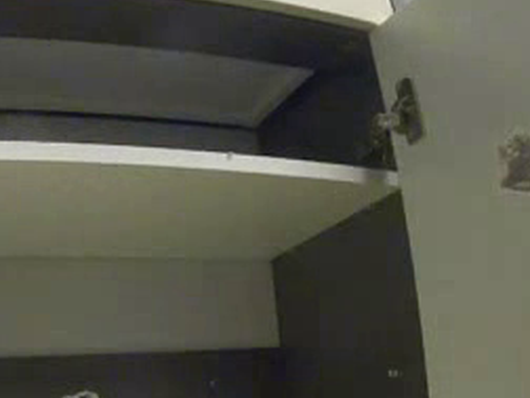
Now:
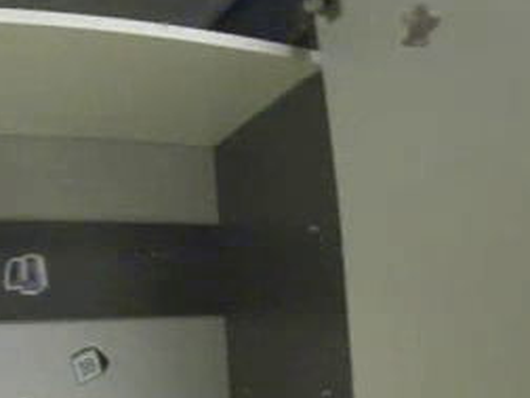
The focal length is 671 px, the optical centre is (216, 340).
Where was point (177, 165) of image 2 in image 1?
[234, 286]
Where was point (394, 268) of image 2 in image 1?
out of view
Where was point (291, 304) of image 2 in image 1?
out of view
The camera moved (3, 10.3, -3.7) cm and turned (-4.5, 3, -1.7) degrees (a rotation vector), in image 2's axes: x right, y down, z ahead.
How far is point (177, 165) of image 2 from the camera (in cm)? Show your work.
Same point in image 1: (234, 286)
Lens distortion: too large to triangulate
Depth: about 76.2 cm
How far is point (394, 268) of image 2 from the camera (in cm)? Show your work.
Same point in image 1: out of view, so can't triangulate
Depth: about 47.7 cm
